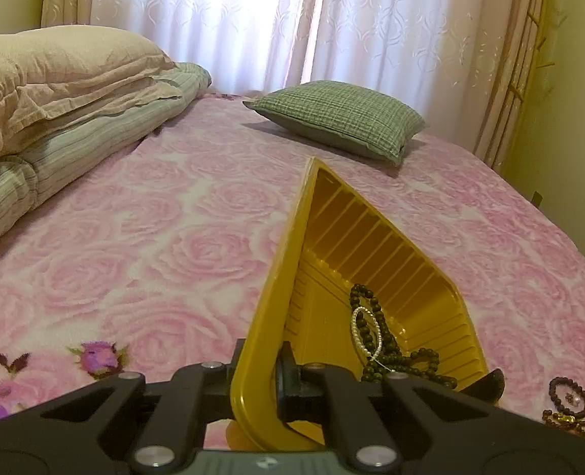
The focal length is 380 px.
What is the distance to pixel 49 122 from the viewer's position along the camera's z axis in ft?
1.463

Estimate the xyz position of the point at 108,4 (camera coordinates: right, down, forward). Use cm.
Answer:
(-97.0, -129.4, 159.9)

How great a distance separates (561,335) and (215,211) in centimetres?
52.9

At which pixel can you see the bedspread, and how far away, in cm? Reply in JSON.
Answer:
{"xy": [124, 260], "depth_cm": 38.7}

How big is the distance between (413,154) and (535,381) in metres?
0.891

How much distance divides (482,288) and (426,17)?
1808 millimetres

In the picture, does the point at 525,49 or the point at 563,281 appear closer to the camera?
the point at 563,281

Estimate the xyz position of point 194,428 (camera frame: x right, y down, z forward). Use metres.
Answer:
(-0.019, 0.038, 0.067)

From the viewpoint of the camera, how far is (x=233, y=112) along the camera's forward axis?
115.1 centimetres

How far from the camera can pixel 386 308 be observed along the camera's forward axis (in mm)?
379

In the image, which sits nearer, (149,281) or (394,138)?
(149,281)

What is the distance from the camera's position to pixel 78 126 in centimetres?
51.5

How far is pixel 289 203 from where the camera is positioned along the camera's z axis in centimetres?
61.4

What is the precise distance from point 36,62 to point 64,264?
280 millimetres

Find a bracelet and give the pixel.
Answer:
(571,399)

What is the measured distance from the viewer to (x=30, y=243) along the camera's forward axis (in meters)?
0.376

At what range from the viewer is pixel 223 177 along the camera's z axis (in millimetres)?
657

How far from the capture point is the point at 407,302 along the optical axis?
378 millimetres

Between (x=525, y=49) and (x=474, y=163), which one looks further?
(x=525, y=49)
